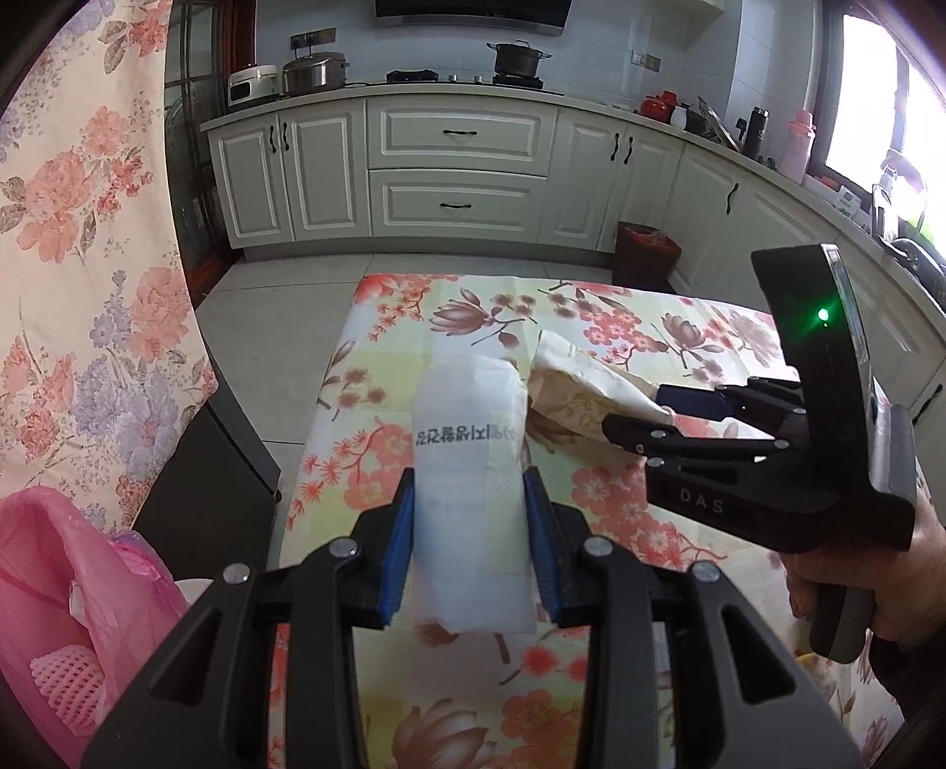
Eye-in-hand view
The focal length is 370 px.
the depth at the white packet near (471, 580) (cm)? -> It's 9.5 centimetres away.
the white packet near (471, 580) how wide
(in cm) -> Somewhere near 3.3 centimetres.
